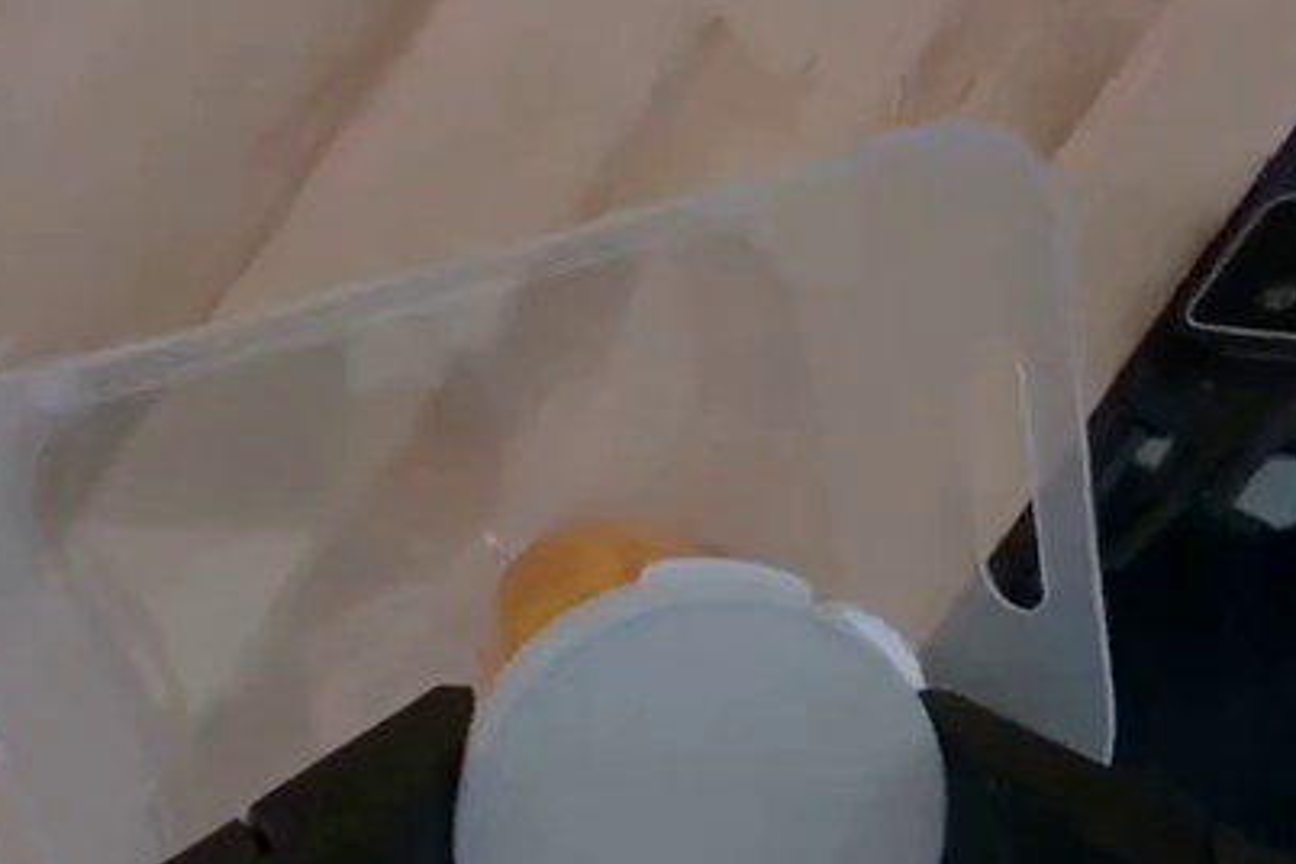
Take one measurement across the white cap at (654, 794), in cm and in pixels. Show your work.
Physical size ≈ 4.4 cm
Edges: (464, 757), (941, 852)
Size in the image = √((941 - 464)² + (852 - 757)²) = 486 px
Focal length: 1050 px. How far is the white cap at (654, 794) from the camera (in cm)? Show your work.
Depth = focal length × physical size / size in the image = 1050 × 4.4 / 486 = 9.5 cm
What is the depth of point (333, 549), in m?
0.236
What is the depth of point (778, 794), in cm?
9.7
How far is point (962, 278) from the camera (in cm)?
27.8
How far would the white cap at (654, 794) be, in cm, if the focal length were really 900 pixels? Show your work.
Depth = focal length × physical size / size in the image = 900 × 4.4 / 486 = 8.1 cm
